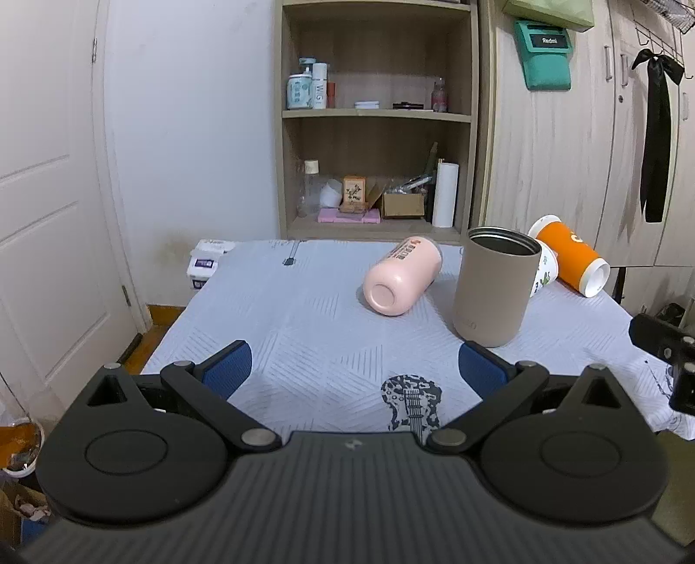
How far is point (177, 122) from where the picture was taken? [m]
1.016 m

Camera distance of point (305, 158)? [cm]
99.4 cm

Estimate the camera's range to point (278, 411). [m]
0.223 m

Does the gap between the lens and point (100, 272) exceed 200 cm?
no

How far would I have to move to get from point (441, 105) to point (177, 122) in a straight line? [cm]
94.8 cm

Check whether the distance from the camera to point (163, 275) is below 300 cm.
yes

